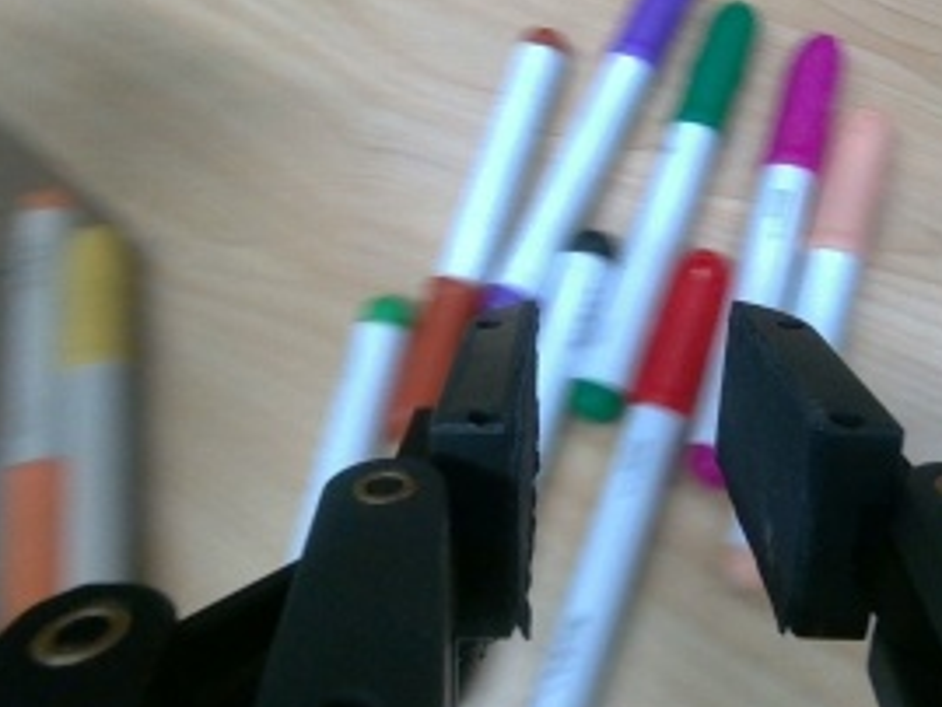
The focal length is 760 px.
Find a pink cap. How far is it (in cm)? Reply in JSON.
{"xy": [842, 229], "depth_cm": 20.3}
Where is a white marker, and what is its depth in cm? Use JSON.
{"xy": [379, 334], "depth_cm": 21.4}
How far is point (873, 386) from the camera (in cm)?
20.4
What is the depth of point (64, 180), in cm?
26.5
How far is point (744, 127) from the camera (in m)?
0.232
